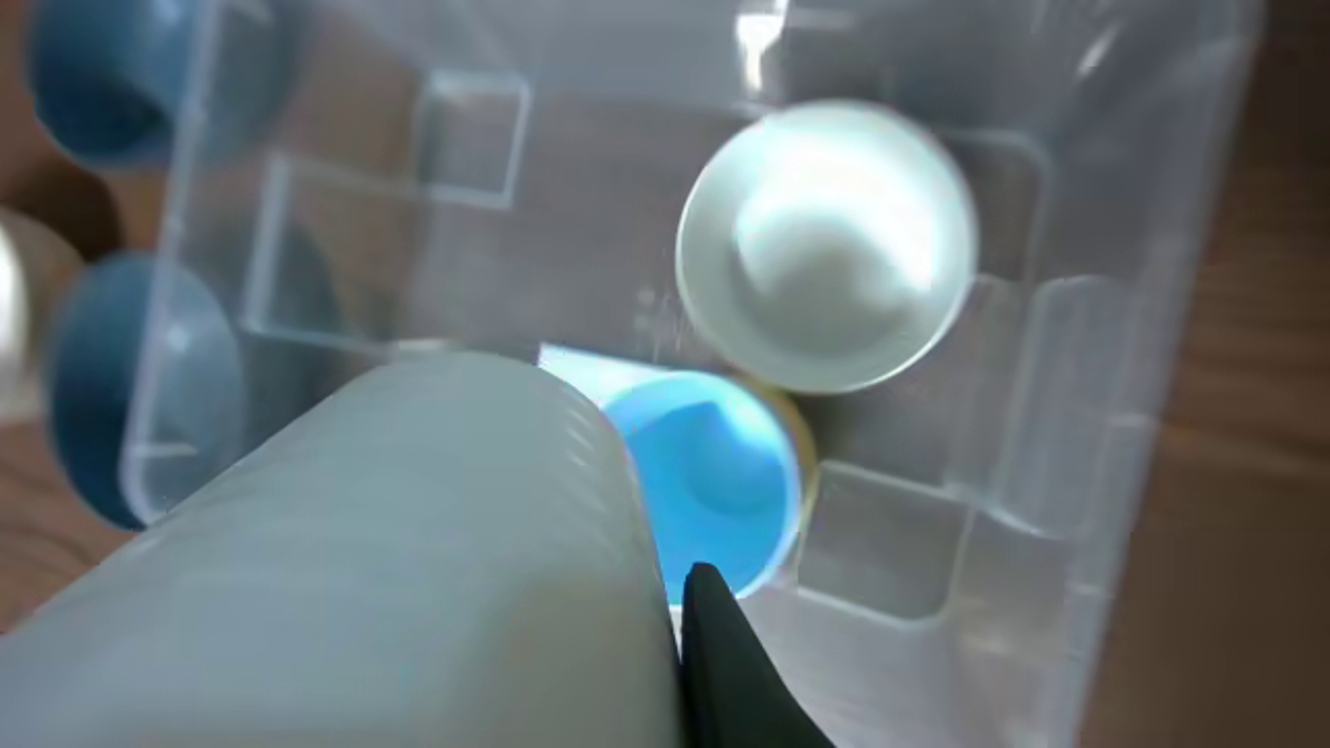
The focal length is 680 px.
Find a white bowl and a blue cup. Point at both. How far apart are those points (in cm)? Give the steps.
White bowl: pixel (828, 231), depth ≈ 32.2 cm
Blue cup: pixel (109, 44), depth ≈ 45.5 cm
Offset in the image plane ≈ 48.1 cm
Depth offset = 45.5 − 32.2 = 13.3 cm
Distance = √(offset in the image plane² + depth offset²) = √(48.1² + 13.3²) = 49.9 cm
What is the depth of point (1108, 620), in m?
0.306
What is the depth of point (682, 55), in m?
0.352
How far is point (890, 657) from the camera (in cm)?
33.5
